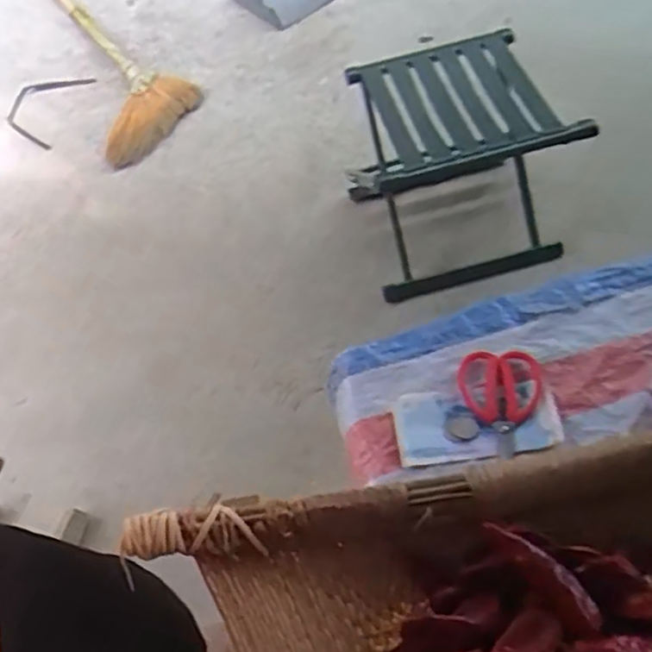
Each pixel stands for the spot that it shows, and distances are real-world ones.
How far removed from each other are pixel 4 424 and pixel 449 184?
1111mm

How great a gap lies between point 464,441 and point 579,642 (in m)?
0.203

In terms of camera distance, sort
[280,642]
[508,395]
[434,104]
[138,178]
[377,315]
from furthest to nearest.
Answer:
[138,178] → [377,315] → [434,104] → [508,395] → [280,642]

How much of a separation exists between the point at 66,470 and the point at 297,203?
0.745 metres

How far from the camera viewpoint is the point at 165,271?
1.470m

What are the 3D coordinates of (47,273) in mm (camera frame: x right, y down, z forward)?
(-649, -121, 1469)

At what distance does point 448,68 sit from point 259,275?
0.566 m

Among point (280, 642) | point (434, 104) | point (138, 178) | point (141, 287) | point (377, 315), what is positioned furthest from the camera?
point (138, 178)

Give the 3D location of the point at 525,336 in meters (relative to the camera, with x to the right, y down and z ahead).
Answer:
(0.208, 0.011, 0.659)

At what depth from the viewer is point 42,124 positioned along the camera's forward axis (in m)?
1.743

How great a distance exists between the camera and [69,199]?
1612mm

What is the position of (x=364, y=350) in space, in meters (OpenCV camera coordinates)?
(0.041, 0.026, 0.670)

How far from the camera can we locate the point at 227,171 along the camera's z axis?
1.538m

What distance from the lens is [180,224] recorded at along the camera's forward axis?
5.049 feet

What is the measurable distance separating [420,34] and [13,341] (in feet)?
4.502

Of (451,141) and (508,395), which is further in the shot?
(451,141)

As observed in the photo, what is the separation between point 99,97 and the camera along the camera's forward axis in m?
1.679

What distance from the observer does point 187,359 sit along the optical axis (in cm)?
130.6

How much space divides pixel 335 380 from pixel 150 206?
108.0 cm

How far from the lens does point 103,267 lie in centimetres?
148.8

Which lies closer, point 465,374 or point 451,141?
point 465,374

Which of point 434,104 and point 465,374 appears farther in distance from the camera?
point 434,104

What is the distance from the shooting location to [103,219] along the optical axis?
1594 millimetres
